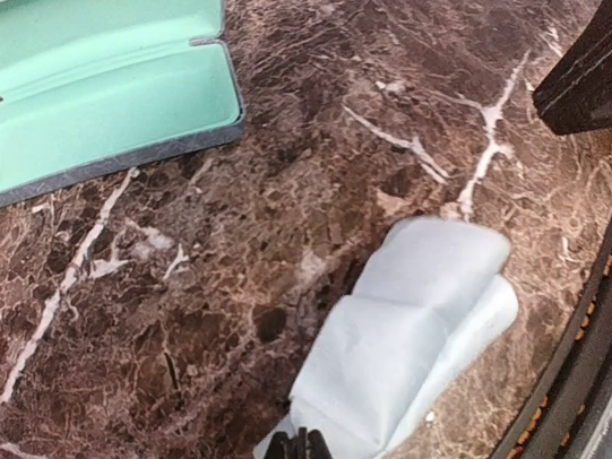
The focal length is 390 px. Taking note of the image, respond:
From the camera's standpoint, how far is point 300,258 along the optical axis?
0.181 m

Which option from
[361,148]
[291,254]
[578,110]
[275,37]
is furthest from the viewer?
[275,37]

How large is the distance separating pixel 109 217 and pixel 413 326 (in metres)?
0.149

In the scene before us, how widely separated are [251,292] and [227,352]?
29 mm

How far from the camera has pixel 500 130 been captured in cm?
22.3

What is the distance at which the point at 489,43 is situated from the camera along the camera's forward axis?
25.3 cm

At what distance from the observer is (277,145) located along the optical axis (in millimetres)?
200

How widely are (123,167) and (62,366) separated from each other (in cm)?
10.4

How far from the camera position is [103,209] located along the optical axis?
17.8cm

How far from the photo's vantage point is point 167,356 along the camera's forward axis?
0.520 ft

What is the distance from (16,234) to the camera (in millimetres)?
167

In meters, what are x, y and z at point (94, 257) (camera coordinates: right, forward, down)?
(-0.102, 0.169, 0.013)

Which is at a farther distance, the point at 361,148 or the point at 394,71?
the point at 394,71

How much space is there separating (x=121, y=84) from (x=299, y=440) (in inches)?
8.22

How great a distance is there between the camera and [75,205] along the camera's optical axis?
0.579 ft

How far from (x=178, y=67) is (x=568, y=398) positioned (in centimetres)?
29.4

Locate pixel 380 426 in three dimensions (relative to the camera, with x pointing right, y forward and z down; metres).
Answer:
(0.023, 0.104, 0.058)

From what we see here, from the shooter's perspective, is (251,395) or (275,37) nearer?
(251,395)

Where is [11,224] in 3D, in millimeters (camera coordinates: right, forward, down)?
(-159, 169, -4)

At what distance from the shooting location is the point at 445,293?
13.5cm

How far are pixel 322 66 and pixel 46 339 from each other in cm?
21.5

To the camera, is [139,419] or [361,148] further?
[361,148]

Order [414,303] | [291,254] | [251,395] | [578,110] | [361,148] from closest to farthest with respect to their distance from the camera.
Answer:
[578,110] → [414,303] → [251,395] → [291,254] → [361,148]
